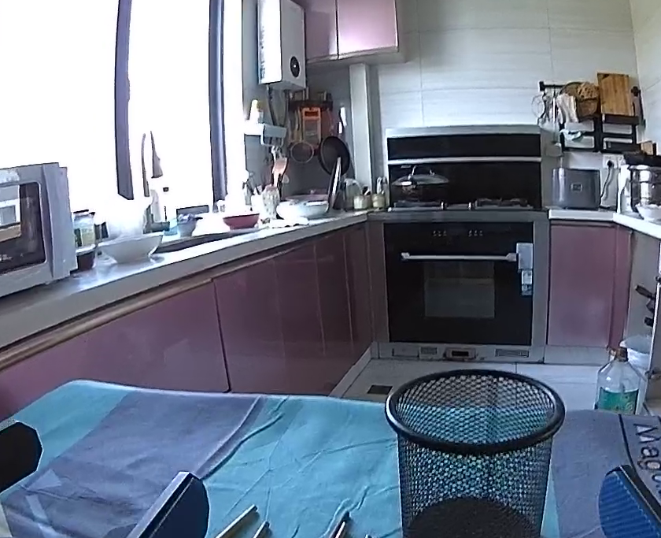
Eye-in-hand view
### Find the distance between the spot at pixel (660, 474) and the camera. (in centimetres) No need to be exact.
26cm.

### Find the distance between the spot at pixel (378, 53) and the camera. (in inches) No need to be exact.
102in.

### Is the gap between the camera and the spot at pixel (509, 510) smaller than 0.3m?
Yep.

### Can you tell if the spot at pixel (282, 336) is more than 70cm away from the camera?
Yep.

